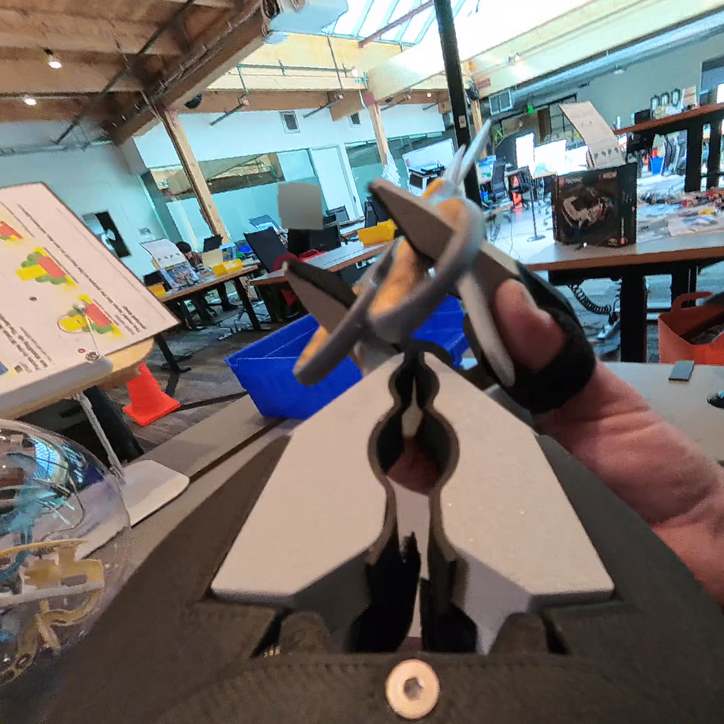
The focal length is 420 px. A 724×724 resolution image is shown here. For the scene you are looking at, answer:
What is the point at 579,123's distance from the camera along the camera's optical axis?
1762mm

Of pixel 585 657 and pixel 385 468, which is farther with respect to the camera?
pixel 385 468

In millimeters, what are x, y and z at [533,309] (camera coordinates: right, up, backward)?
(66, 19, -153)

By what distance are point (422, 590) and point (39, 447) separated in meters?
0.29

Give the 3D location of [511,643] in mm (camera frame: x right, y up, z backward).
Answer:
(20, -38, -51)

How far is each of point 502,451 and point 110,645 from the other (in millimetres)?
72

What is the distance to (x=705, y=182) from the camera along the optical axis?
101.85 inches

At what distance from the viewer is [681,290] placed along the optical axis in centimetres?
210.3

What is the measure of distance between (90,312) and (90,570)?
32.1cm

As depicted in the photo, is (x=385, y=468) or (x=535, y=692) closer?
(x=535, y=692)

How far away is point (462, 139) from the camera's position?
137.8 cm

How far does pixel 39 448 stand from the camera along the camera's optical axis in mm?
336

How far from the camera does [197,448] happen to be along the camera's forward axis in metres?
0.63

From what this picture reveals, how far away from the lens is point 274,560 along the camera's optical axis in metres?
0.07

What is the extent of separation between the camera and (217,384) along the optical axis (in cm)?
369.4

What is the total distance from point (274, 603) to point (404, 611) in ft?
0.76

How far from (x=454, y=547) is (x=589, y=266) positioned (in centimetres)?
158.3

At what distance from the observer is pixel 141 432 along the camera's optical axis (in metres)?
3.17

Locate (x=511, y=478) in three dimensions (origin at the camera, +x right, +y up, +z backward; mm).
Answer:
(30, -23, -78)

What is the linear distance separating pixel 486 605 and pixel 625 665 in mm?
21
